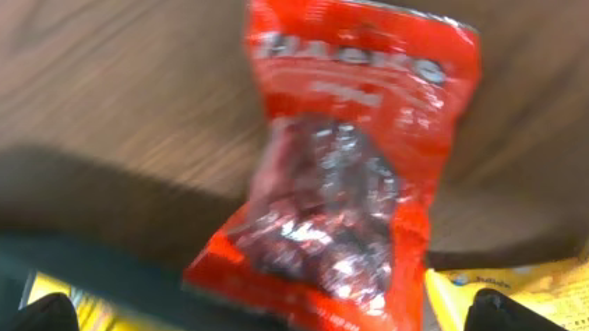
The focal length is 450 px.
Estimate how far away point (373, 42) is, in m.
0.21
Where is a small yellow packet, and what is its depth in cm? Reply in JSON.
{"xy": [561, 288], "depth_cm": 17.4}
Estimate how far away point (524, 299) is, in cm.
17.6
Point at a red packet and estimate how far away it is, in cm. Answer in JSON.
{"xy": [366, 66], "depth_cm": 20.6}
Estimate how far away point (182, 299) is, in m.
0.22
